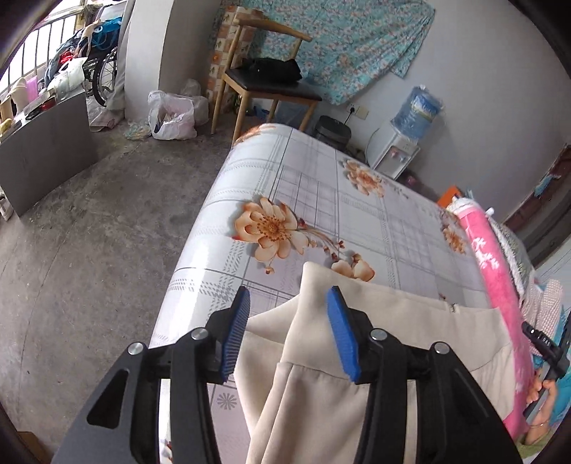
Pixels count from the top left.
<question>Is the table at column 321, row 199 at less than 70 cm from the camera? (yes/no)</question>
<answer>yes</answer>
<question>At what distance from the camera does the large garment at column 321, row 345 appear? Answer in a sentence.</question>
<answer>The estimated depth of the large garment at column 321, row 345 from the camera is 14.8 cm.</answer>
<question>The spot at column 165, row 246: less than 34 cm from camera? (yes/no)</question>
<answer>no</answer>
